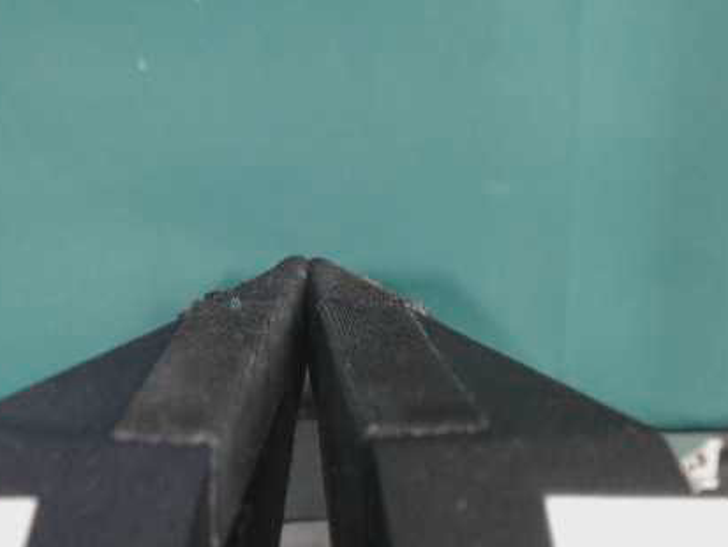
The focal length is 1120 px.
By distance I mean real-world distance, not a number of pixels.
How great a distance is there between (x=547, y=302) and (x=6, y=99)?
204 millimetres

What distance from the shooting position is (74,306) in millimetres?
403

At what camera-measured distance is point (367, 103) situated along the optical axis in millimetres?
384

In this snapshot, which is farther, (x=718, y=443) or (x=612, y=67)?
(x=718, y=443)

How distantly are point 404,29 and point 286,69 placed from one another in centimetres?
4.2

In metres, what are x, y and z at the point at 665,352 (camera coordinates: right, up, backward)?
(0.110, -0.029, -0.417)

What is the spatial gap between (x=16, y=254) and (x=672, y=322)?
23.8cm

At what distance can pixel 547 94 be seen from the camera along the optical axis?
15.16 inches

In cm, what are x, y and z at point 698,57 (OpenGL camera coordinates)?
(11.3, 7.3, -38.3)

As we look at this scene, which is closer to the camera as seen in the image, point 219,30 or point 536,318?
point 219,30

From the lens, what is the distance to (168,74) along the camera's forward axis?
378 mm

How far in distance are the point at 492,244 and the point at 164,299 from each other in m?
0.119

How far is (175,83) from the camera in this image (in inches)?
14.91

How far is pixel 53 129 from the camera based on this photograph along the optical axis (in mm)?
382

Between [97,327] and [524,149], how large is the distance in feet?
0.543

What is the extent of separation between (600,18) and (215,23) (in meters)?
0.129

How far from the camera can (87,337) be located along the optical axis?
407 millimetres

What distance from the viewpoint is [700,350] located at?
418mm

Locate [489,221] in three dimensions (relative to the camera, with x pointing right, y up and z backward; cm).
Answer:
(4.4, 1.8, -39.9)

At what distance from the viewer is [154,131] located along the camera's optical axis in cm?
38.4

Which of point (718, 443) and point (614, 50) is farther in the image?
point (718, 443)
